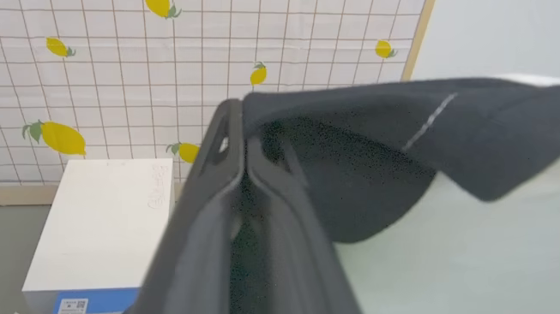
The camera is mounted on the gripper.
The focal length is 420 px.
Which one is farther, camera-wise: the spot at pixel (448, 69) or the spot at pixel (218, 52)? The spot at pixel (448, 69).
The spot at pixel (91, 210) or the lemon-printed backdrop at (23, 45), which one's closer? The lemon-printed backdrop at (23, 45).
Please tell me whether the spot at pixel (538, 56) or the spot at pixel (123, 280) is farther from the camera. The spot at pixel (538, 56).
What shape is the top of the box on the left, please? Roughly rectangular.
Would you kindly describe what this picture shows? A dark gripper is at a piece of dark, cloth-like material above a pale surface, with a white and blue box to the left and a lemon-patterned grid backdrop behind.
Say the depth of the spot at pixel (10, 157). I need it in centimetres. About 80.1 cm.
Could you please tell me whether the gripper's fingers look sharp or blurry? They look blurry.
